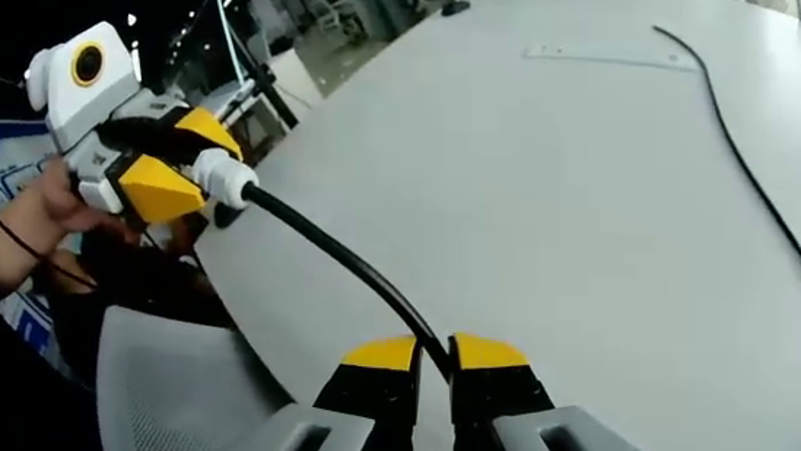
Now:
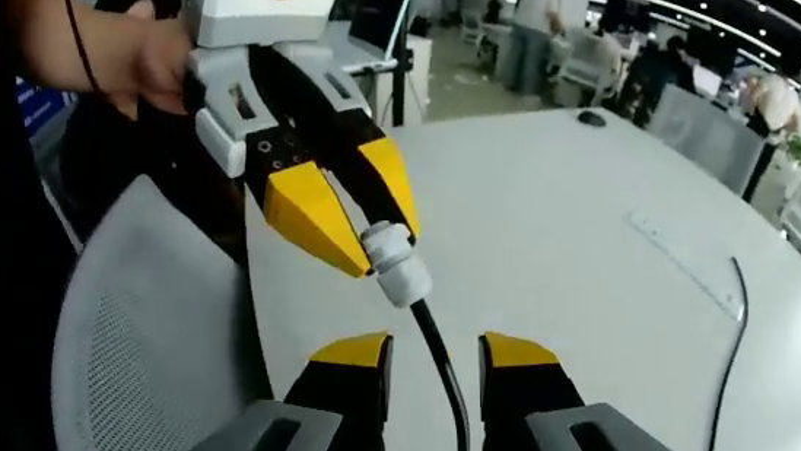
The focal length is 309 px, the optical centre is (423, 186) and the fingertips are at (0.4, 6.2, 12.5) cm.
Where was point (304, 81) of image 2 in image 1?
[134, 120]
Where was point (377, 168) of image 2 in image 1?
[189, 128]
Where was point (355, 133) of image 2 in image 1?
[173, 121]
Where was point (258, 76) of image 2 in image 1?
[105, 139]
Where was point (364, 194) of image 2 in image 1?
[188, 152]
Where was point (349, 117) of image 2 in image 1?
[168, 116]
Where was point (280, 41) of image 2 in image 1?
[113, 110]
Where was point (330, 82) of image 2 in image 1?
[152, 107]
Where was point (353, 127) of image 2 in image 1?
[171, 119]
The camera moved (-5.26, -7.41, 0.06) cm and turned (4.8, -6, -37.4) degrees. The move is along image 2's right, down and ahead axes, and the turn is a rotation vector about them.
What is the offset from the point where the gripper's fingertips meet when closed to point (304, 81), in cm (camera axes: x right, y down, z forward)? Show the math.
Match in image 1: (134, 120)
Lens distortion: too large to triangulate
Depth by eye ≈ 14.4 cm
Right of the camera ≈ -6.1 cm
Down from the camera ≈ -5.4 cm
Offset = (right, down, depth) − fingertips = (-6.1, -5.4, 14.4) − (0.4, 6.2, 12.5) = (-6.5, -11.6, 1.9) cm
Would closing now pinch that exact spot? no
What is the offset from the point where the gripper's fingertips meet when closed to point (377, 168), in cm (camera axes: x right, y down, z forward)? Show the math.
Match in image 1: (189, 128)
Lens distortion: too large to triangulate
Depth by eye ≈ 13.1 cm
Right of the camera = (x − centre x) × depth ÷ focal length = (377 − 423) × 13.1 ÷ 309 = -2.0 cm
Down from the camera = (y − centre y) × depth ÷ focal length = (168 − 186) × 13.1 ÷ 309 = -0.8 cm
Offset = (right, down, depth) − fingertips = (-2.0, -0.8, 13.1) − (0.4, 6.2, 12.5) = (-2.4, -7.0, 0.6) cm
Would closing now pinch that exact spot? no
